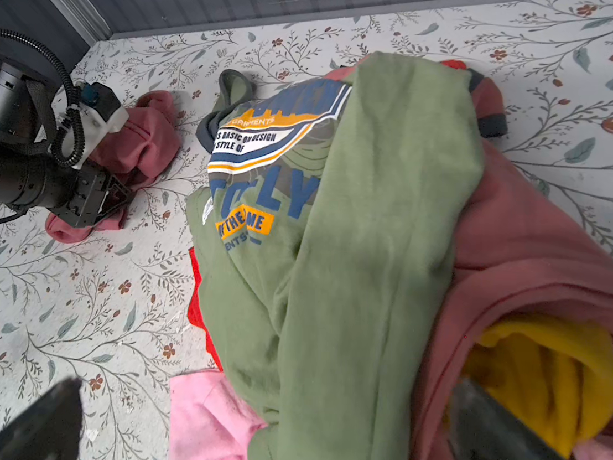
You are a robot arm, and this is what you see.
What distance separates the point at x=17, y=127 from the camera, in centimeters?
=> 30 cm.
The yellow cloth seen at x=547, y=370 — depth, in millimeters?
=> 217 mm.
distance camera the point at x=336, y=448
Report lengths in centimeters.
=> 17 cm.
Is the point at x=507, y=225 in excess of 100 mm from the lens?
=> Yes.
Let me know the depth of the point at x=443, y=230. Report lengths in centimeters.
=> 18 cm.
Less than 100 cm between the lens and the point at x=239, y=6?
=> Yes.
